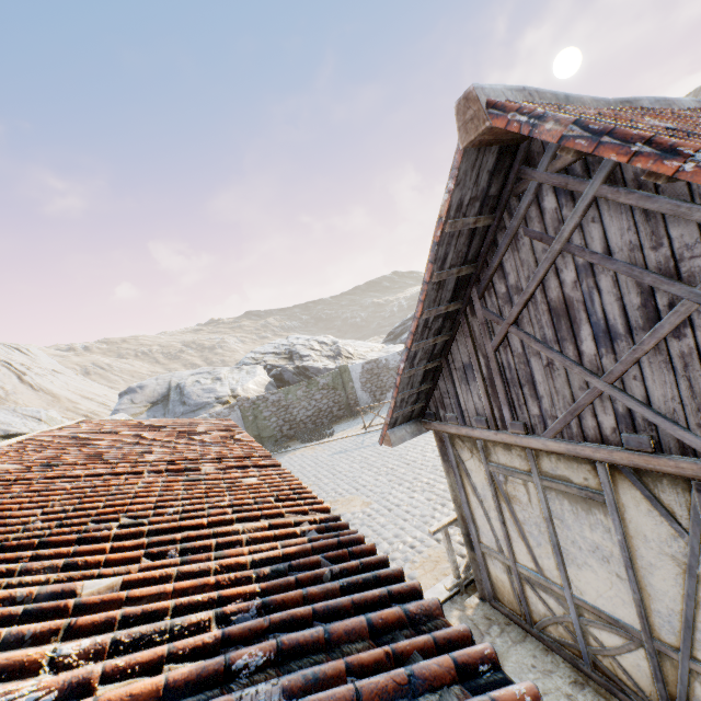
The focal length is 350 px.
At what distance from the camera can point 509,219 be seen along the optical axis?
3.22 metres

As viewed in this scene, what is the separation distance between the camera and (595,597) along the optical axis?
12.5 feet

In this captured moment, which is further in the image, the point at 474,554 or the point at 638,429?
the point at 474,554

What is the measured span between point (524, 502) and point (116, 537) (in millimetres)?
4286

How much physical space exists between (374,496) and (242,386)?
45.4ft

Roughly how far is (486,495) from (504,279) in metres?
3.13

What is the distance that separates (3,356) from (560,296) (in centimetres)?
5599

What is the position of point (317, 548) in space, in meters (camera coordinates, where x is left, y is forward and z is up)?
(0.24, 2.53, -1.43)

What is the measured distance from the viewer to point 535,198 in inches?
117

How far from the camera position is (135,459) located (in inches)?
206

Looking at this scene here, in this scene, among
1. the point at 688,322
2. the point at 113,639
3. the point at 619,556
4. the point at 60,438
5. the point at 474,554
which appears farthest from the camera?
the point at 60,438

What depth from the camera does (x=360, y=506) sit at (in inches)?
390

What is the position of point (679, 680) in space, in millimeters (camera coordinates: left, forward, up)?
(-3010, 3205, -3020)

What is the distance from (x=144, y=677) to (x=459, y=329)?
3.82 m

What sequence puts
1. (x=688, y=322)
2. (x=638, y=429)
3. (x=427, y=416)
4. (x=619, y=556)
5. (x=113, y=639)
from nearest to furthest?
1. (x=113, y=639)
2. (x=688, y=322)
3. (x=638, y=429)
4. (x=619, y=556)
5. (x=427, y=416)

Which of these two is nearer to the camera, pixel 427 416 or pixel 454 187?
pixel 454 187

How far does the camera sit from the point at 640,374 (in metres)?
2.62

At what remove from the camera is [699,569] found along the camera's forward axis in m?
2.85

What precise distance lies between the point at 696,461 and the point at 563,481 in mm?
1485

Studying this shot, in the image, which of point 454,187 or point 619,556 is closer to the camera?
point 454,187

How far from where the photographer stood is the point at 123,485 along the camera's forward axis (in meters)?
3.96

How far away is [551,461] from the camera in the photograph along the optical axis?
12.6ft

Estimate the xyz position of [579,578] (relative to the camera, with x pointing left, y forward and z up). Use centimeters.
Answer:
(-256, 391, -255)
